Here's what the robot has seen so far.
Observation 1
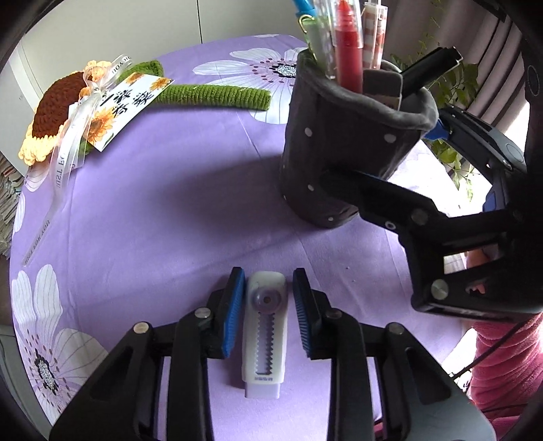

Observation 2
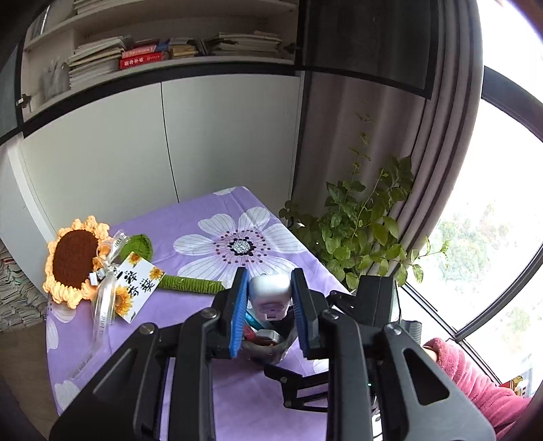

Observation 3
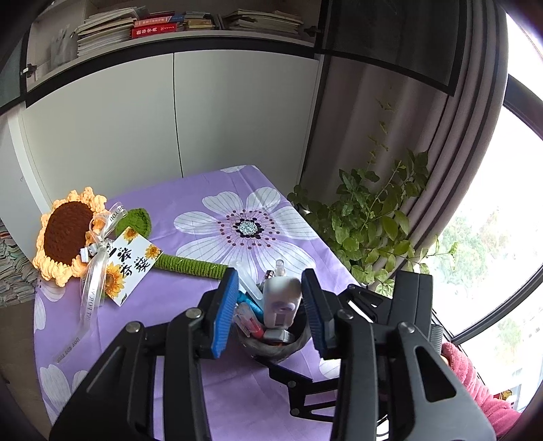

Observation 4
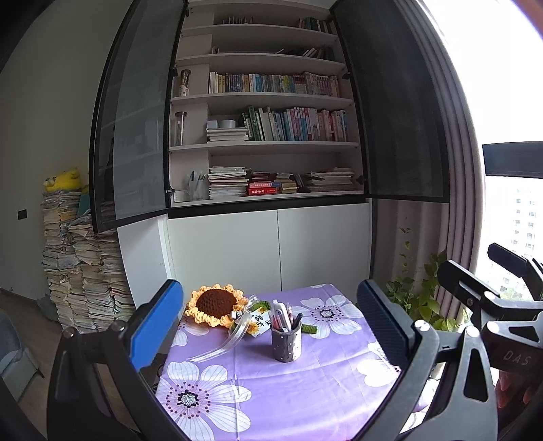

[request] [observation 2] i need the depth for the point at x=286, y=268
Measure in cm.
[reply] Somewhere near 36.7 centimeters.
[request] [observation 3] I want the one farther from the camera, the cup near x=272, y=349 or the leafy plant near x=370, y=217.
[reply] The leafy plant sits farther back.
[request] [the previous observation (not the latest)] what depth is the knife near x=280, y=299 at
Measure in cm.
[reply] I'd estimate 11.9 centimeters.
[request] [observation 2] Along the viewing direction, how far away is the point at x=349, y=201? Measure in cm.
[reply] 60.0 centimeters from the camera.
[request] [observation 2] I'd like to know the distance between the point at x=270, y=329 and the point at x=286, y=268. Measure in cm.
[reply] Around 18.1 centimeters.
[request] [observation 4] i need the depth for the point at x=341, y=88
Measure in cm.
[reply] I'd say 107.8 centimeters.
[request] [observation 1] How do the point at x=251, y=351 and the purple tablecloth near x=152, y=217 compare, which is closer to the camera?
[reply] The point at x=251, y=351.
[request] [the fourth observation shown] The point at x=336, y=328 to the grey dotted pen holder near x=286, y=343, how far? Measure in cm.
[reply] roughly 20.3 centimeters
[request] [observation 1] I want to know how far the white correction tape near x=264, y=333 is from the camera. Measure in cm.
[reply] Its depth is about 10.1 centimeters.
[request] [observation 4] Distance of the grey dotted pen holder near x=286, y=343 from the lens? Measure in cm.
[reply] It's roughly 40.5 centimeters from the lens.
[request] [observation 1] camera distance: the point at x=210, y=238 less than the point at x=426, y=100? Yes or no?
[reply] no
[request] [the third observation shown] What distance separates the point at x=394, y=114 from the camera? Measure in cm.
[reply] I'd estimate 51.7 centimeters.
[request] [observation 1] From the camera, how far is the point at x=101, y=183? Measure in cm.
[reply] Approximately 14.7 centimeters.
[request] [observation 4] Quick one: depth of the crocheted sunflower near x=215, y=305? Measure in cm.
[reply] 58.4 centimeters or so.
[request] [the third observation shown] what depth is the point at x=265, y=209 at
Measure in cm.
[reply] About 41.1 centimeters from the camera.
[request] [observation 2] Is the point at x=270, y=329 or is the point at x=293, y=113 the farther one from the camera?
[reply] The point at x=293, y=113 is more distant.
